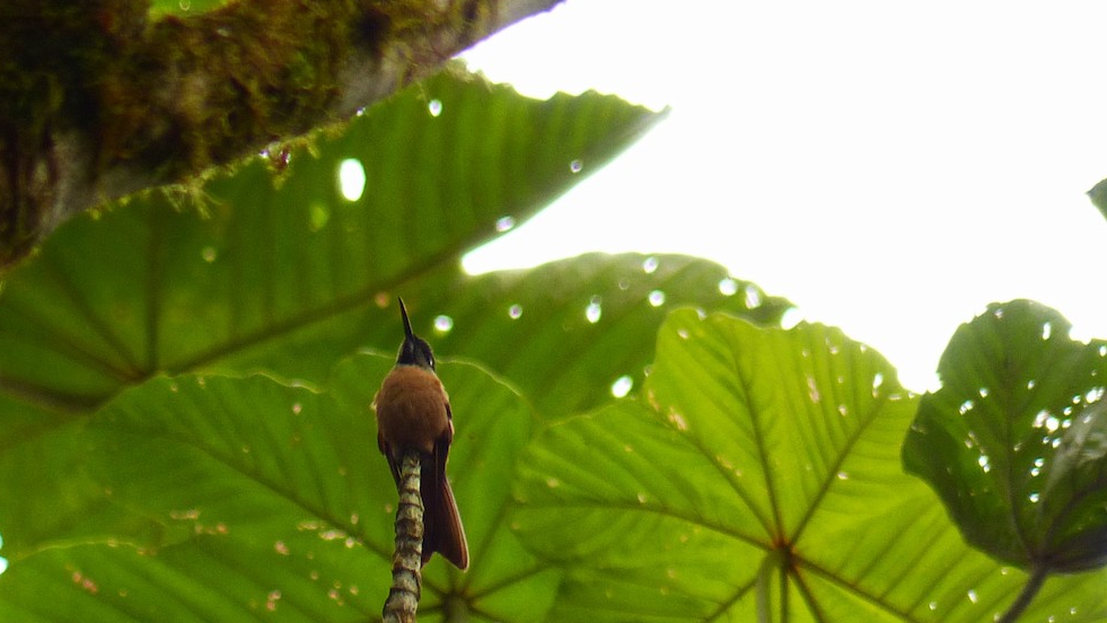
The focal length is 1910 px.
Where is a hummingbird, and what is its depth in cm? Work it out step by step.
Location: (428, 435)
Edges: (397, 299), (457, 568)
Apparent size = √((457 - 397)² + (568 - 299)²) = 276 px
True size ≈ 11.4 cm
Distance from the camera = focal length × true size / apparent size = 1910 × 11.4 / 276 = 78.9 cm
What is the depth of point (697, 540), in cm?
112.3
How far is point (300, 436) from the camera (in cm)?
116.0
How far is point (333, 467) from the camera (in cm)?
116.9
